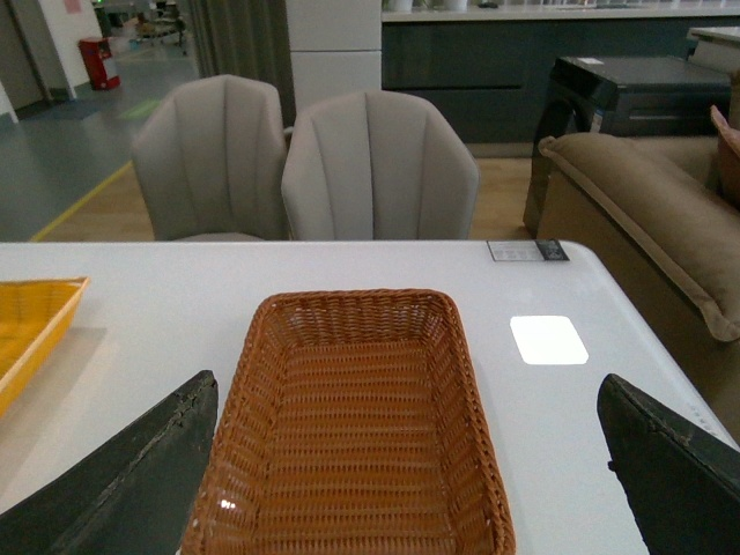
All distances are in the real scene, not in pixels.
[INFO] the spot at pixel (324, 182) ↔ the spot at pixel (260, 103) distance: 34.7 centimeters
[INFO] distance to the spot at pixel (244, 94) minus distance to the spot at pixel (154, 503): 120.7 centimeters
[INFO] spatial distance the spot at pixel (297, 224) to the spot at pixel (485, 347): 59.7 centimeters
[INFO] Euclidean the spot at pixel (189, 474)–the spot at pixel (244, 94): 136.0 centimeters
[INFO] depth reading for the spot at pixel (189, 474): 8.6 centimeters
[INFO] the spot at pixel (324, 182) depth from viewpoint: 111.8 centimeters
